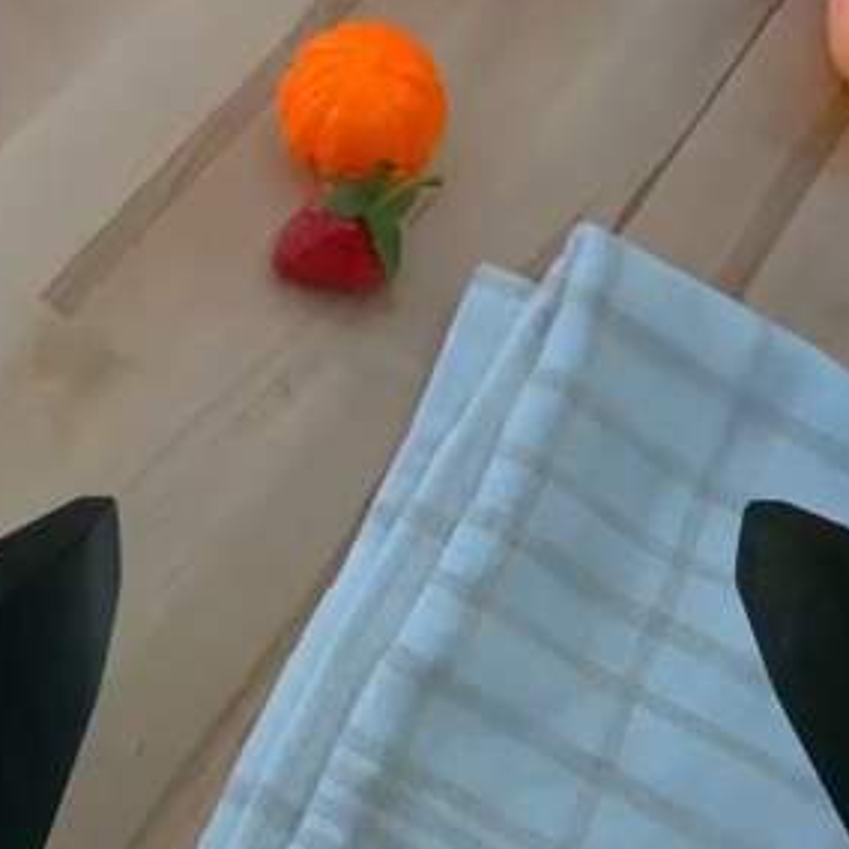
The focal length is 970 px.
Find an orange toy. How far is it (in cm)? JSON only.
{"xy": [360, 91], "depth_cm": 28.8}
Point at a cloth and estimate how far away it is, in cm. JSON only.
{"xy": [527, 739], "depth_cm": 23.5}
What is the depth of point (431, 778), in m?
0.227
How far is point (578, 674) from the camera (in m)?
0.241
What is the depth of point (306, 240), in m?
0.287
